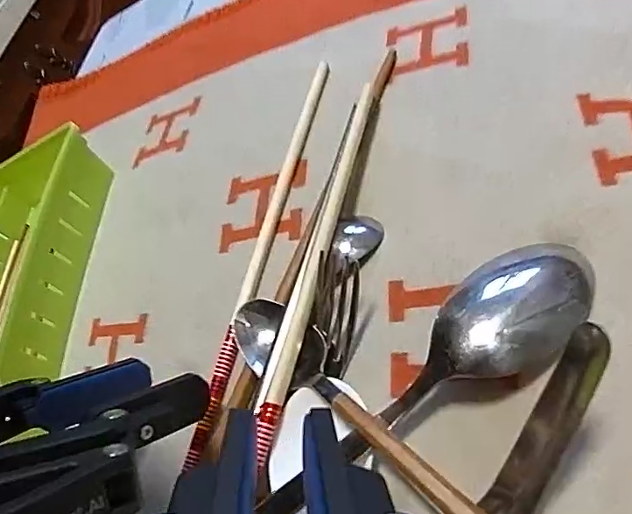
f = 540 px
Q1. How do the spot at pixel [119, 467] and the spot at pixel [497, 287] compare, which is closer to the camera? Tell me briefly.
A1. The closer one is the spot at pixel [119, 467].

Q2. Tell me the distance from the viewpoint to the spot at pixel [445, 63]. [m] Tell me briefly.
A2. About 0.242 meters from the camera.

Q3. The spot at pixel [360, 137] and the spot at pixel [119, 467]: distance? [m] Tell me briefly.
A3. About 0.176 meters, straight-line.

Q4. Can you tell me whether the spot at pixel [580, 63] or the spot at pixel [628, 263] is closer to the camera? Tell me briefly.
A4. The spot at pixel [628, 263], by the look of it.

Q5. depth of the spot at pixel [514, 379]
[m] Tell me briefly.
A5. The camera is 0.164 meters from the spot at pixel [514, 379].

Q6. Find the distance between the spot at pixel [360, 137] and the camera. [m] Tell me briefly.
A6. 0.241 meters from the camera.

Q7. Tell me the distance between the spot at pixel [514, 379] and the spot at pixel [580, 63]. [m] Tell me briefly.
A7. roughly 0.142 meters

